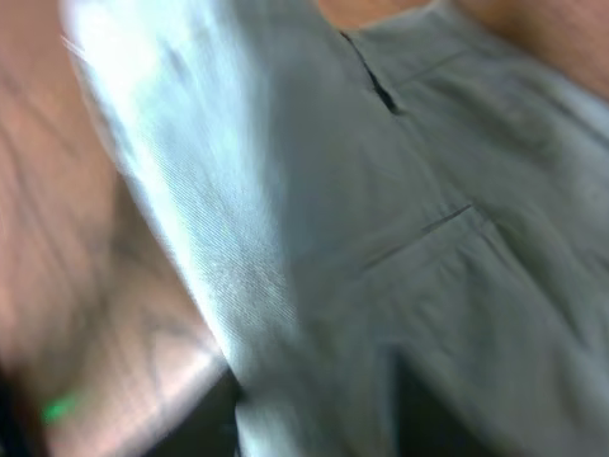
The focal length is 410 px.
By my estimate, the surface at (338, 156) is 234 mm from the camera.
The distance from the surface at (362, 331) to the surface at (227, 288) is 77 mm.
Seen from the camera, the surface at (438, 250) lies at a depth of 226 mm.
Looking through the camera, the surface at (362, 331) is about 225 mm away.
The estimated distance from the surface at (482, 111) to the surface at (338, 156) is 85 mm.
